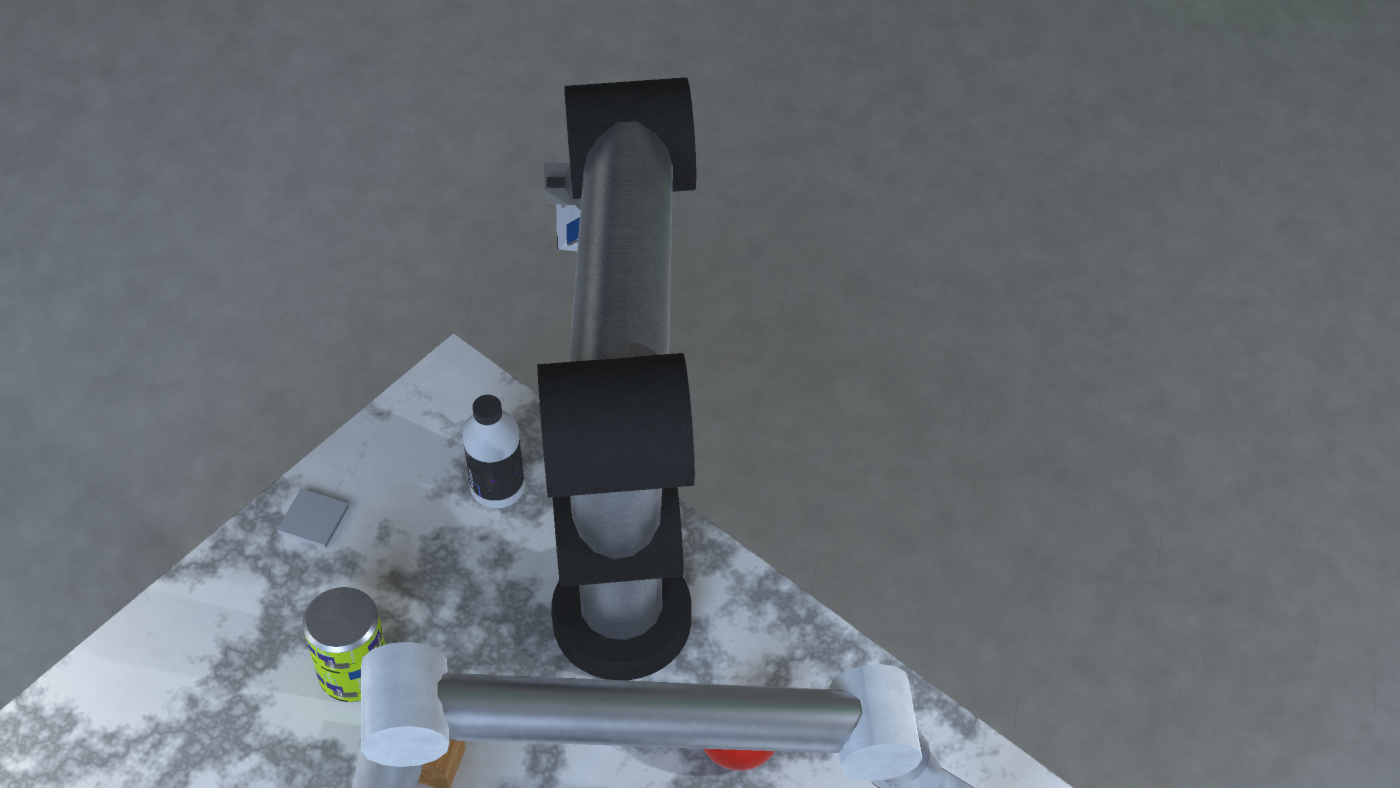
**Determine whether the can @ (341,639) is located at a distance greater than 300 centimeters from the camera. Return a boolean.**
false

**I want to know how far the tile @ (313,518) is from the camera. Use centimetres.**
222 centimeters

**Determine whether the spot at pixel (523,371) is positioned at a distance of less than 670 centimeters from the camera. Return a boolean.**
true

